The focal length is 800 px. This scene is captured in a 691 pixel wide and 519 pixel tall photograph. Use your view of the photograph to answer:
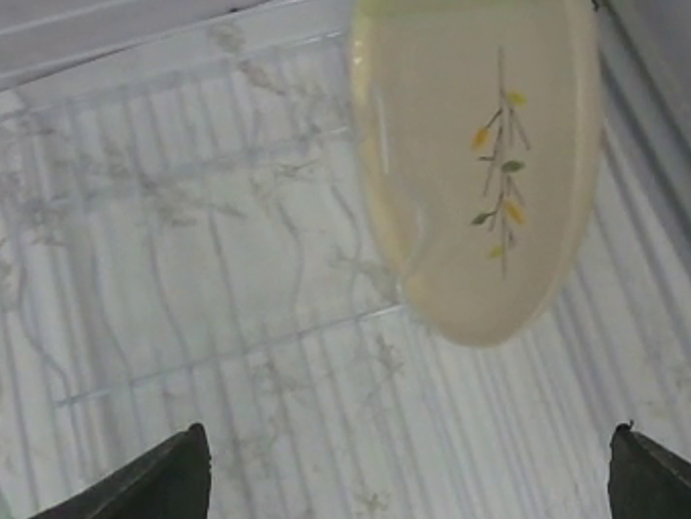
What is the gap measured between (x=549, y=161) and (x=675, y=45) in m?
0.273

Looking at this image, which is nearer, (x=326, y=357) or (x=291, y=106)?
(x=326, y=357)

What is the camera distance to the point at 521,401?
0.422 meters

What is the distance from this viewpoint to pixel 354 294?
44.9cm

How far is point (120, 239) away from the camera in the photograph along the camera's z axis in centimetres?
46.8

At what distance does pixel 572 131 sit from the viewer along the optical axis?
27.4cm

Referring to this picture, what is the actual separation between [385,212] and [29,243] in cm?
20.5

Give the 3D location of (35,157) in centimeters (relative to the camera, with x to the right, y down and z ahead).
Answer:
(-18.0, -5.8, 48.9)

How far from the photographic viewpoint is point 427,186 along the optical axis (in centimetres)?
38.0

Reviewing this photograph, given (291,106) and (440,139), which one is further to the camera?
(291,106)

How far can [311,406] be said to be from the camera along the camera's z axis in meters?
0.428

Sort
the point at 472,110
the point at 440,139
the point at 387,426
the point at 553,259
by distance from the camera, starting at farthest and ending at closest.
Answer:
the point at 387,426, the point at 440,139, the point at 472,110, the point at 553,259

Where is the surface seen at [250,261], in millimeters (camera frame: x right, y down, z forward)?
(-53, 2, 459)

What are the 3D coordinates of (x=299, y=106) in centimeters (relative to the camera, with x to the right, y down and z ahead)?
(-2.6, -9.0, 49.1)

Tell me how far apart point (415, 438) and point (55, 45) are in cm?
30.8

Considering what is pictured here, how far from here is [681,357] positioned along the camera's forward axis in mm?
425

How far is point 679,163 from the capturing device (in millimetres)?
486

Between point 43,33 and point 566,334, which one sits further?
point 43,33

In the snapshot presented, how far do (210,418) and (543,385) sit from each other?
0.596 feet

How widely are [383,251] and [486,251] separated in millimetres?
109

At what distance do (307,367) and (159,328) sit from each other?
0.280 ft

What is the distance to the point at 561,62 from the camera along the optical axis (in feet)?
0.906

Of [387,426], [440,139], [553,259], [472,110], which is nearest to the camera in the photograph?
[553,259]
